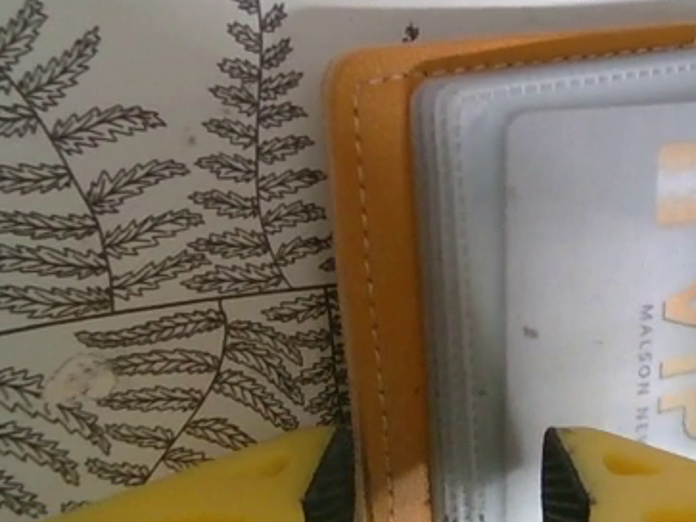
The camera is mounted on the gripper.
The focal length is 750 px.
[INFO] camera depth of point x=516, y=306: 9.4 cm
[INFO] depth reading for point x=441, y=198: 8.8 cm
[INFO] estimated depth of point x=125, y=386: 9.3 cm
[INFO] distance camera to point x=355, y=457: 10.0 cm
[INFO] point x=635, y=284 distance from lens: 9.9 cm
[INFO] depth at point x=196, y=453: 9.8 cm
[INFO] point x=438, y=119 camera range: 8.6 cm
